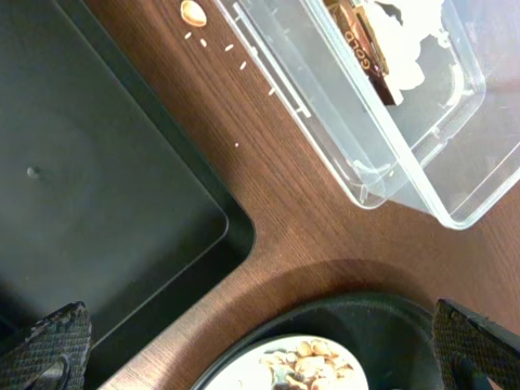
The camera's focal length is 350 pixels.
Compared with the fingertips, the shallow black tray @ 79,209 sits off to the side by 13.1 centimeters left.
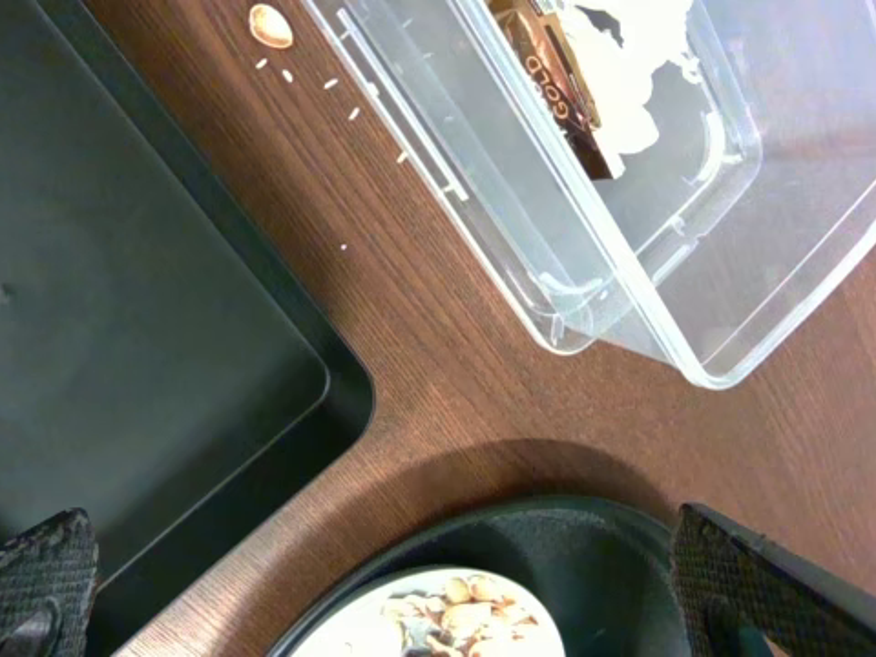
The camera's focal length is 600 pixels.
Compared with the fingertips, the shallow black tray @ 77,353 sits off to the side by 13.1 centimeters left.
